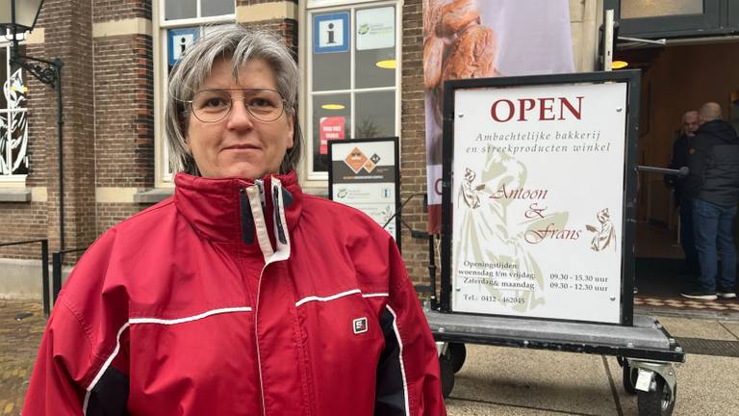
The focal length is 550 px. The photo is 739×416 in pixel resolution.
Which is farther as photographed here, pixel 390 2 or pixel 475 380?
pixel 390 2

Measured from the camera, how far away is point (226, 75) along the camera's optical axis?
134 centimetres

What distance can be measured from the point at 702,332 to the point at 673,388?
228 cm

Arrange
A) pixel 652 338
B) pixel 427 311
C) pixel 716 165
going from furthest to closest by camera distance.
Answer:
pixel 716 165, pixel 427 311, pixel 652 338

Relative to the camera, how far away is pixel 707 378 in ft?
12.4

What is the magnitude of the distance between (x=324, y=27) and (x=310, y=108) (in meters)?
0.96

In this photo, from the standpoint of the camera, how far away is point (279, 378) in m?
1.17

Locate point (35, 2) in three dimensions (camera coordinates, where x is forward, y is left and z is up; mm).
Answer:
(6281, 3788, 2327)

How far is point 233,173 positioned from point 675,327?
484 cm

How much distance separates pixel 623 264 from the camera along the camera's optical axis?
306 cm

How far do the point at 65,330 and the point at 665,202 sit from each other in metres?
14.5

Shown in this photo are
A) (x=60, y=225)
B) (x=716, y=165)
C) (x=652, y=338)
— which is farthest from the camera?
(x=60, y=225)

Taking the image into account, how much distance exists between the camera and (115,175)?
7277 millimetres

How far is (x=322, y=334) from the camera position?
1246 mm

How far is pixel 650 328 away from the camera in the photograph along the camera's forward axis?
3.07 meters

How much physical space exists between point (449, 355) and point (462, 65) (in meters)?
1.81

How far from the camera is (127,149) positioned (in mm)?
7203

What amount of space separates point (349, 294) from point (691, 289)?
6130 mm

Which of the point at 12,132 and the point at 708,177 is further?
the point at 12,132

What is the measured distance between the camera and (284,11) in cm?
635

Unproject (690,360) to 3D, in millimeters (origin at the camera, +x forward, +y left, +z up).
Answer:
(4121, -2385, -1134)

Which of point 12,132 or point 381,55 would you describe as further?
point 12,132

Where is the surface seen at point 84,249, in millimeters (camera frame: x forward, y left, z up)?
(7090, 3648, -535)
